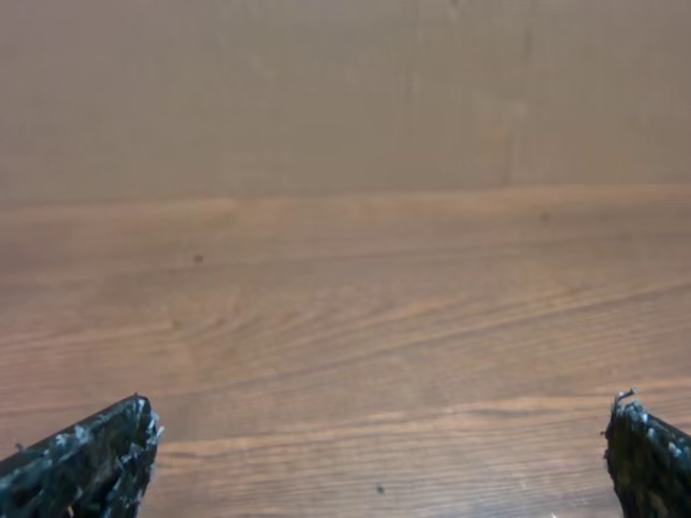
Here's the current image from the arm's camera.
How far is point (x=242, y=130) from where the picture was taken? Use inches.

Close to 22.7 in.

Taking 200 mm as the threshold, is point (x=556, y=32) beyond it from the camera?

yep

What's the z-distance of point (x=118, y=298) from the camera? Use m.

0.430 m, roughly.

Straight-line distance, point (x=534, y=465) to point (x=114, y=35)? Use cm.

I get 56.4 cm.

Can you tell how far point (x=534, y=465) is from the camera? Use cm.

About 27.1 cm.

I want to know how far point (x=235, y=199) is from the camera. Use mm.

It's about 611 mm away.

